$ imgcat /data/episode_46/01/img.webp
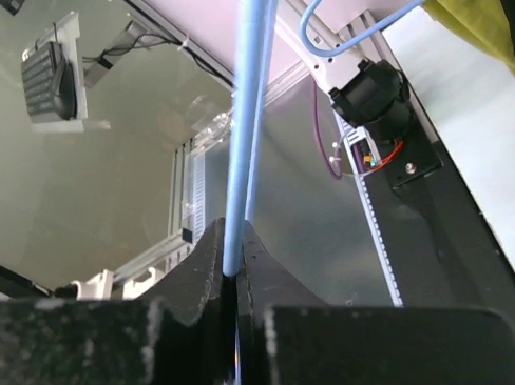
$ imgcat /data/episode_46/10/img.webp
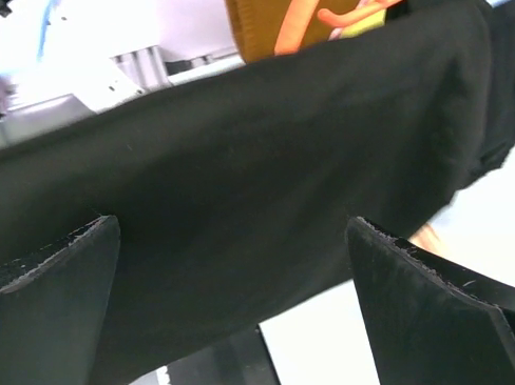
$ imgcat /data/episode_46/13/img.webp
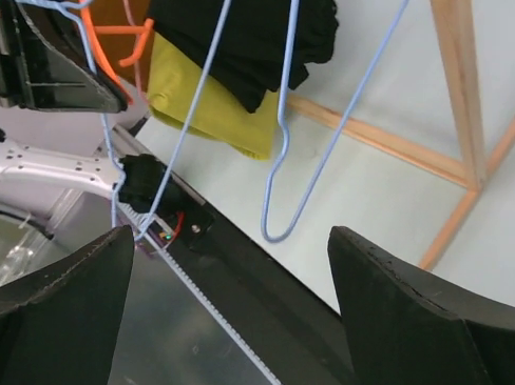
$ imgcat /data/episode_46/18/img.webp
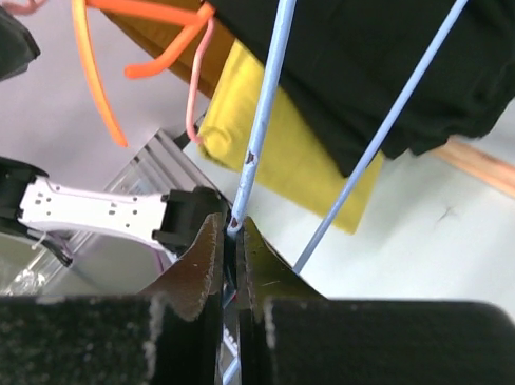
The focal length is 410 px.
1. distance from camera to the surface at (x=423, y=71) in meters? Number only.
0.300
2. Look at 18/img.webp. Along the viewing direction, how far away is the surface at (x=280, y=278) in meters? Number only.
0.090
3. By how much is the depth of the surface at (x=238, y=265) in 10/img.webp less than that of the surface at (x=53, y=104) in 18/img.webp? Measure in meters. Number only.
0.466
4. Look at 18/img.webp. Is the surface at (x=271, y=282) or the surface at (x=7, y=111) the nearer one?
surface at (x=271, y=282)
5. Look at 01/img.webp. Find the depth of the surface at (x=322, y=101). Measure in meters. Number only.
0.780
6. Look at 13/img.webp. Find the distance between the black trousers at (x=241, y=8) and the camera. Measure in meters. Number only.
0.455
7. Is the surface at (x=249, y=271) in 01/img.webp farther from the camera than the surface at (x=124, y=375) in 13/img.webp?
No
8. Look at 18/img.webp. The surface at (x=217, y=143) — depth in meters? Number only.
0.276
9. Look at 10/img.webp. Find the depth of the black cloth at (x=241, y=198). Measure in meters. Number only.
0.168
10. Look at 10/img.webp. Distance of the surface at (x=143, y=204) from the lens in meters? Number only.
0.146
